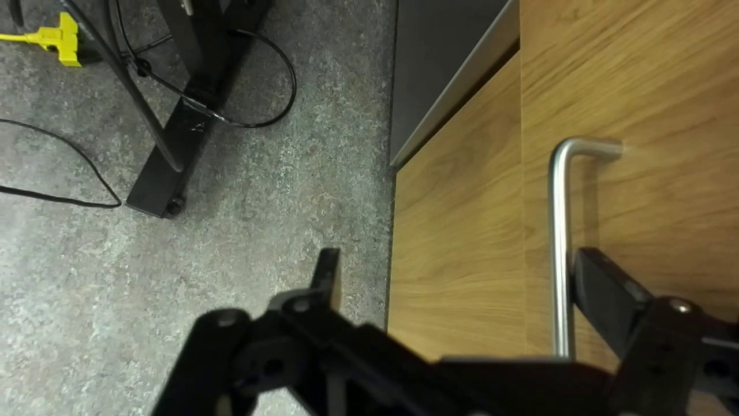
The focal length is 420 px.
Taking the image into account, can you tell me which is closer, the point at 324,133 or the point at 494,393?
the point at 494,393

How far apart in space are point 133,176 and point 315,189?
364mm

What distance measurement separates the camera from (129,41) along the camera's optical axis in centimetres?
86.4

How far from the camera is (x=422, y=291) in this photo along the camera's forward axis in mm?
640

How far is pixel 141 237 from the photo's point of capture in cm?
83.0

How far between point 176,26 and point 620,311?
0.705 metres

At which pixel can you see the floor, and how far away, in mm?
(299, 191), 916 mm

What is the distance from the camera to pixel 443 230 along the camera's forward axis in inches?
22.91

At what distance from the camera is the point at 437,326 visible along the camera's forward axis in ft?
1.871

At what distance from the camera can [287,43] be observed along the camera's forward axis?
96.9cm

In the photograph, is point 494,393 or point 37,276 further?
point 37,276

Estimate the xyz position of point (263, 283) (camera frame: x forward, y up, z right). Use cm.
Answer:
(86.5, -15.3, -21.9)

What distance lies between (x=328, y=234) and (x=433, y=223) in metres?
0.347

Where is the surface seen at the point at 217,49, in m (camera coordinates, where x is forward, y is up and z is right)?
(0.774, 0.291, -0.279)

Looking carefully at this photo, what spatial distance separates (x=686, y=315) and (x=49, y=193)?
990 millimetres

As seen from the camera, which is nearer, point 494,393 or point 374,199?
point 494,393

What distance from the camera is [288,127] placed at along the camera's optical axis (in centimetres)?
93.4

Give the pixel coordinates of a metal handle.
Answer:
(559, 241)

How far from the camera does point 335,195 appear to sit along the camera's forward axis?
93.2 centimetres
